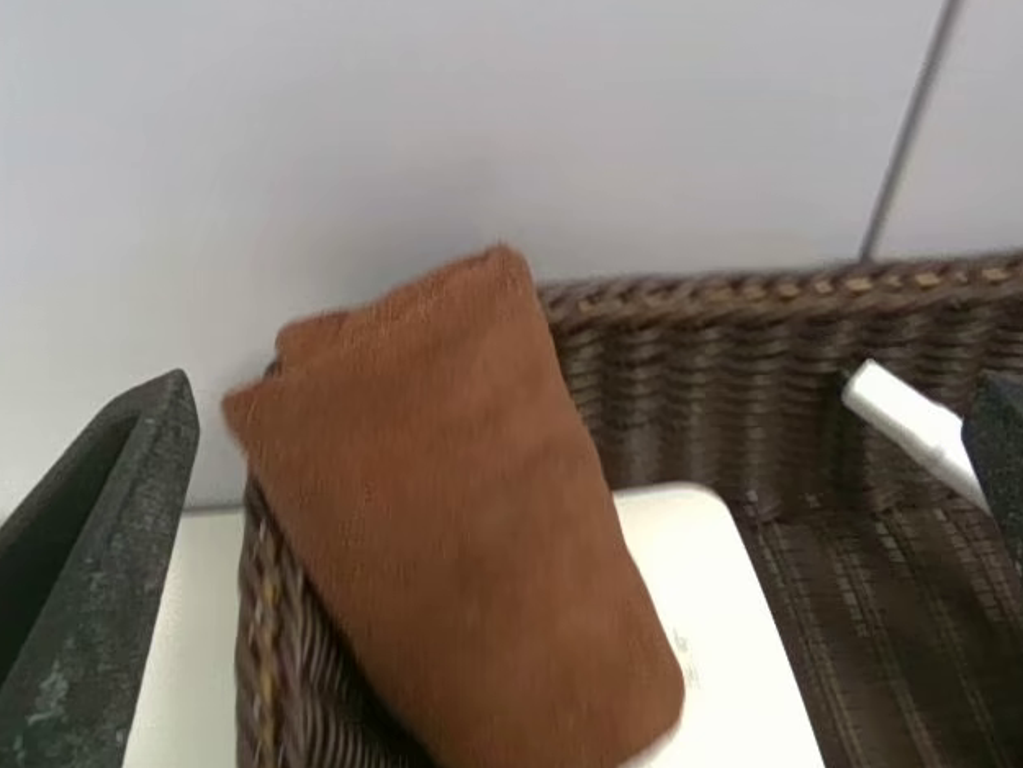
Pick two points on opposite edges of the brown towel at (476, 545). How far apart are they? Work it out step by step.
Actual size ≈ 7.5 cm
Edges: (327, 602), (609, 496)
Size in pixels = √((609 - 327)² + (602 - 496)²) = 301 px
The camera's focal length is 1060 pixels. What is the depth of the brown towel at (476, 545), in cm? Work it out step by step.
Distance from the camera = focal length × actual size / size in pixels = 1060 × 7.5 / 301 = 26.4 cm
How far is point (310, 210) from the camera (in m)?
0.287
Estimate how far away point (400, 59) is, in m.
0.253
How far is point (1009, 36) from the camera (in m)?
0.259
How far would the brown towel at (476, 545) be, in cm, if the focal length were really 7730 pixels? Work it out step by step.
Distance from the camera = focal length × actual size / size in pixels = 7730 × 7.5 / 301 = 192.6 cm
